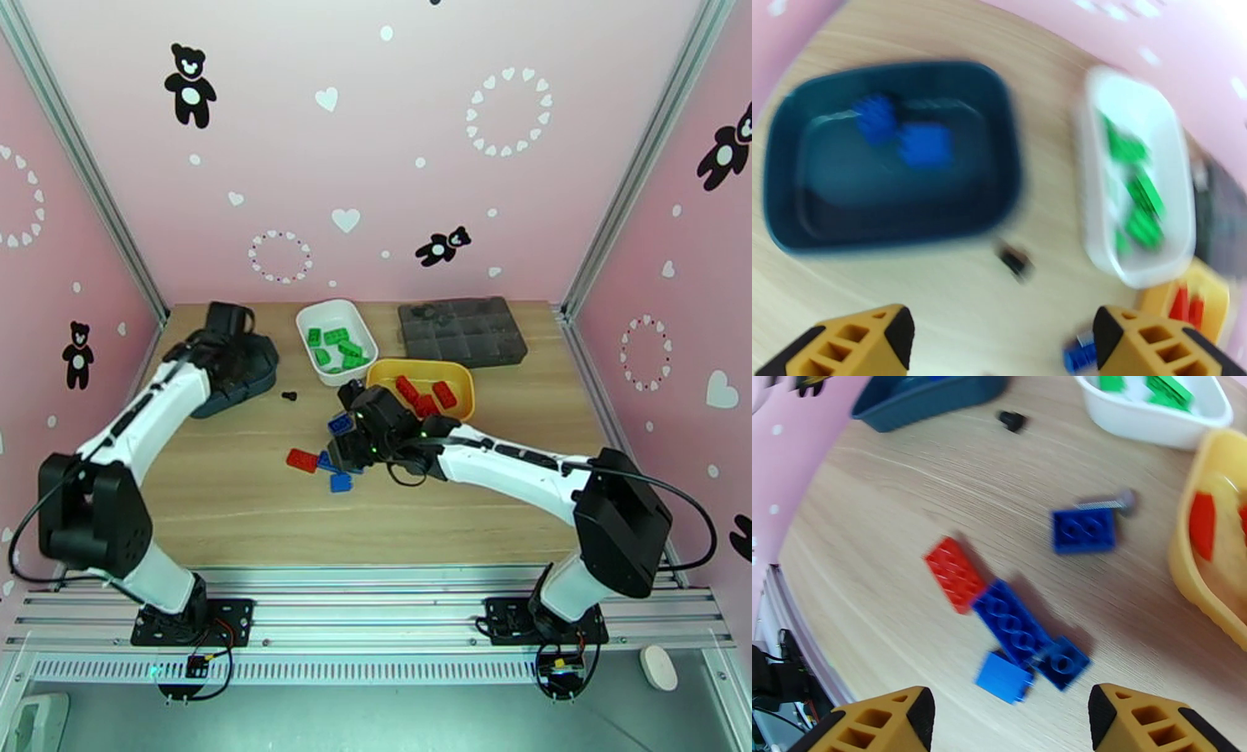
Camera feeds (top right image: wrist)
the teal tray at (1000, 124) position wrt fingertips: 0.2 cm to the left, 3.1 cm up and 18.8 cm forward
